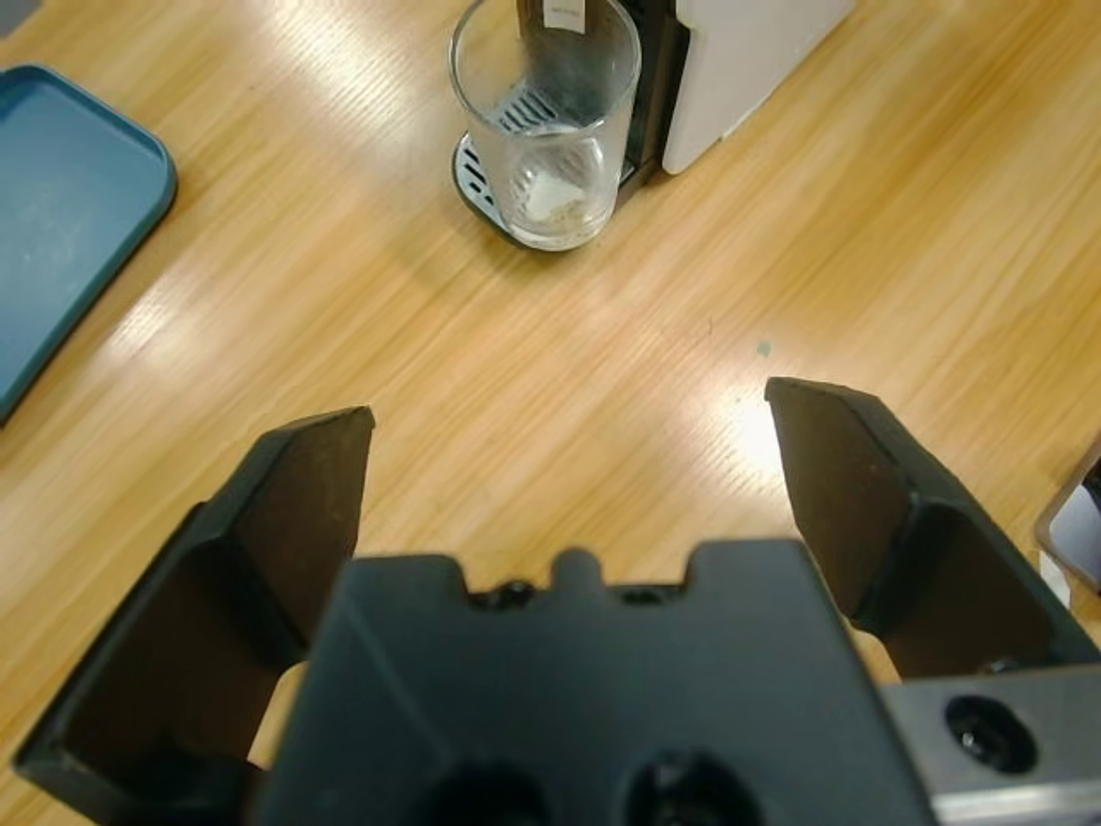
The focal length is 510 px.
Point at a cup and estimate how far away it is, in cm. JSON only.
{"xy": [544, 69], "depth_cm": 25.3}
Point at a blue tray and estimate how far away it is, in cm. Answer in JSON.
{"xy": [86, 179], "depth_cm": 30.3}
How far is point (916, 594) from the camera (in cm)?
7.9
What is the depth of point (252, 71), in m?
0.315
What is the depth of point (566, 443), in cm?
27.8
